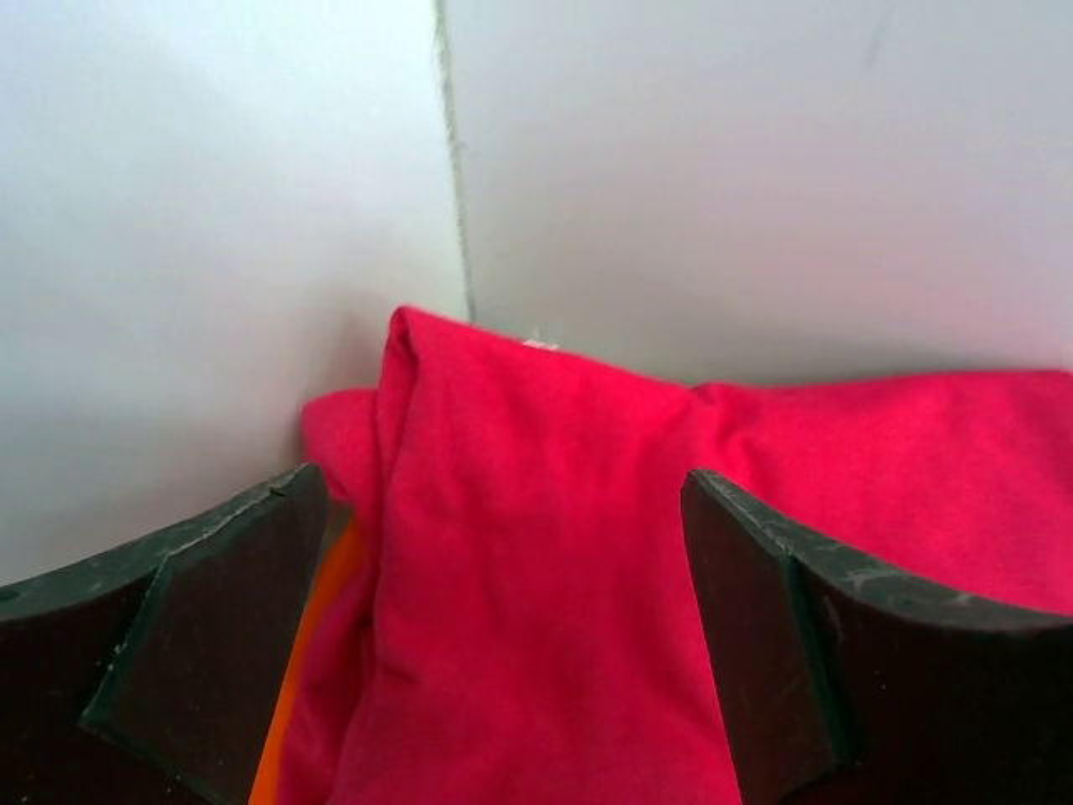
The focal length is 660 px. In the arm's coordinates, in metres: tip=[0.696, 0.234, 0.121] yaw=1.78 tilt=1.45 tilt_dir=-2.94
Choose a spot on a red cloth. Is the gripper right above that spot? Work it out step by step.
Red cloth: pixel (512, 654)
Where the gripper would land: (499, 541)
Gap right in the picture ~ 0.004 m
Gap up in the picture ~ -0.028 m
Picture right, in the arm's axes = (cos(yaw), sin(yaw)) = (cos(1.78), sin(1.78)) = (-0.208, 0.978)
Picture up, in the arm's axes = (-sin(yaw), cos(yaw)) = (-0.978, -0.208)
Move = gap right * picture right + gap up * picture up = 0.004 * (-0.208, 0.978) + (-0.028) * (-0.978, -0.208) = (0.027, 0.010) m
Goal = tip + move = (0.696, 0.234) + (0.027, 0.010) = (0.723, 0.244) m
Length of the move = sqrt(0.027**2 + 0.010**2) = 0.029 m
Lined up (within 0.02 m)? 0.029 >= 0.02, so no
